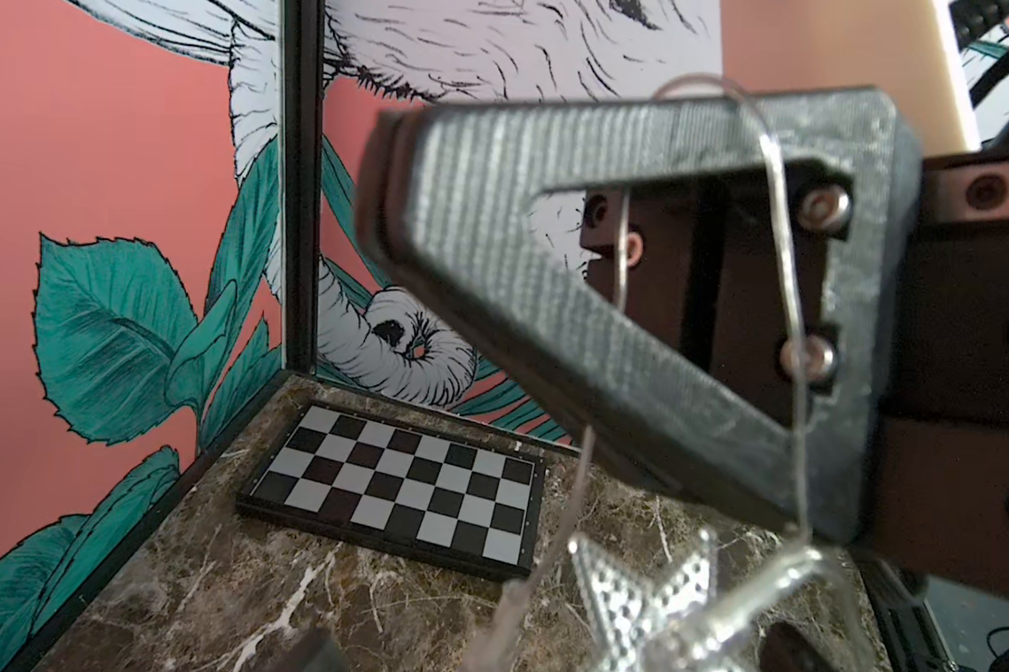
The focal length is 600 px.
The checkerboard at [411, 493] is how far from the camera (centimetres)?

Measured from the camera, the checkerboard at [411, 493] is 59.9 centimetres away.

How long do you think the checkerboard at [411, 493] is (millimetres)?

In the real world, the longest dimension of the checkerboard at [411, 493] is about 271 millimetres.

